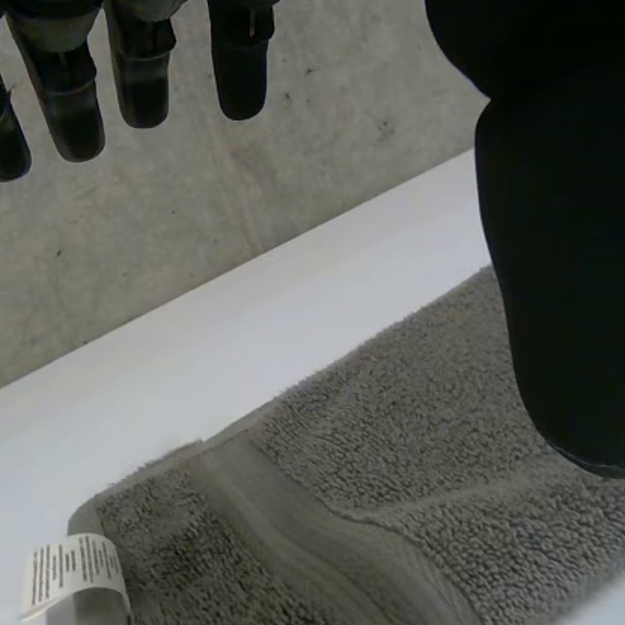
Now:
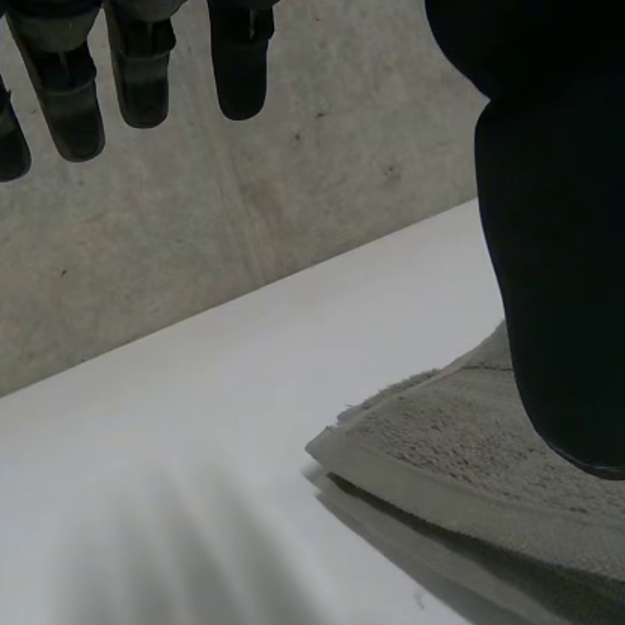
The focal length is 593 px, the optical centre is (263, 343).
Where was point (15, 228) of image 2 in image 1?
[5, 211]
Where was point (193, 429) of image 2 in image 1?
[208, 404]
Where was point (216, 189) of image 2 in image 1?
[207, 156]
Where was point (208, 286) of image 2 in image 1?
[207, 258]
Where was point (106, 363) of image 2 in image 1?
[109, 343]
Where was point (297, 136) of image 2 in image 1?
[287, 95]
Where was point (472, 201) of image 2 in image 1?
[469, 151]
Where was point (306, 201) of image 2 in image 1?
[300, 162]
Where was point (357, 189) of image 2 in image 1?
[352, 146]
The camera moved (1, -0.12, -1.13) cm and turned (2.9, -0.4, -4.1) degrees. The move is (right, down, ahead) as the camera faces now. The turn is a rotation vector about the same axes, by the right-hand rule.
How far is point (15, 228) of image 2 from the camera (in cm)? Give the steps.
Match in image 1: (5, 211)
Lens distortion: small
With the camera's turn undone = (5, 211) rotated by (-2.9, 0.4, 4.1) degrees = (21, 225)
Parallax in x = 21 - 15 = 6 px, too small to triangulate
Depth by eye ≈ 60.9 cm
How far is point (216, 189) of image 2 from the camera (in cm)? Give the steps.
Match in image 1: (207, 156)
Lens distortion: small
With the camera's turn undone = (207, 156) rotated by (-2.9, 0.4, 4.1) degrees = (224, 185)
Parallax in x = 224 - 216 = 8 px, too small to triangulate
Depth by eye ≈ 67.5 cm
